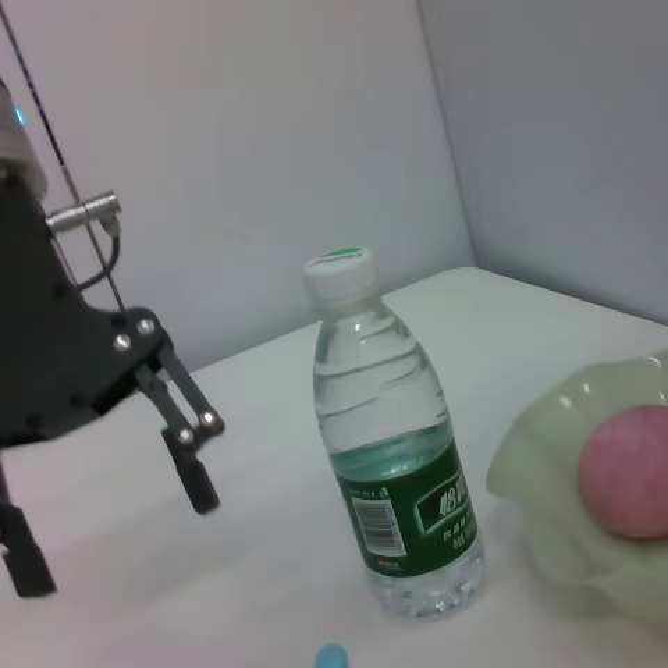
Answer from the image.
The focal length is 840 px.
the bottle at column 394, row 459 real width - 5.8cm
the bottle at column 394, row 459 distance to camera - 37.5cm
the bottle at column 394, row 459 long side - 18.2cm
